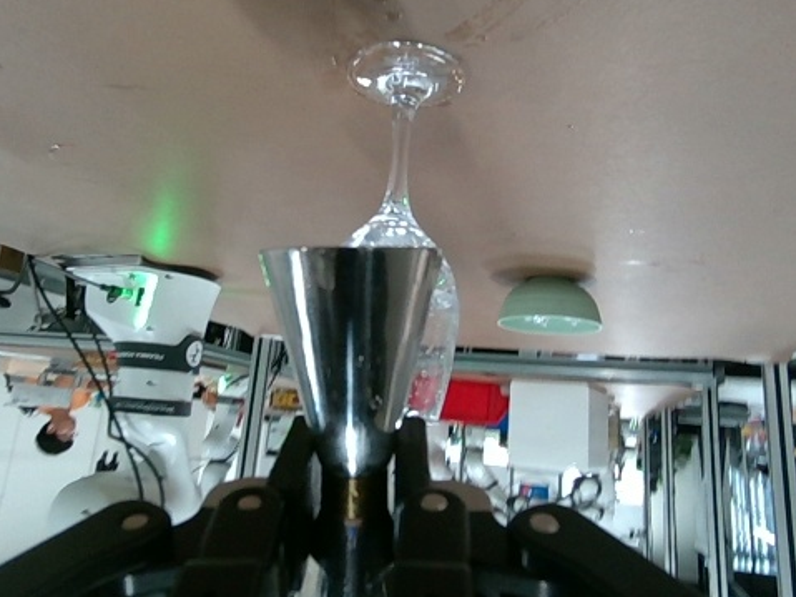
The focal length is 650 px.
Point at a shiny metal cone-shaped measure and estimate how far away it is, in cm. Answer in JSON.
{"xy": [349, 303], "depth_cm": 12.6}
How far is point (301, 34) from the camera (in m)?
0.349
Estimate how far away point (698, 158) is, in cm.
45.7
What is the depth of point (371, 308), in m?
0.127
